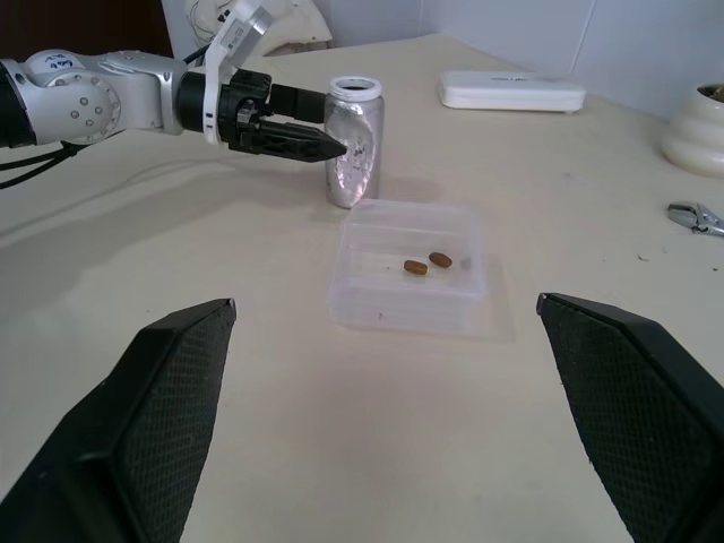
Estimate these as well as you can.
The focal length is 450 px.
- From where this photo was taken, how far away is point (x=247, y=146)?
- The camera is 14.2 in from point (x=247, y=146).
- Could you estimate how far point (x=182, y=324) is from the camera?
- The depth is 3.1 in.
- Tell me the distance from the viewpoint to point (x=670, y=209).
- 16.8 in from the camera.
- How far back from the lens is point (x=125, y=218)?
- Around 15.8 in.
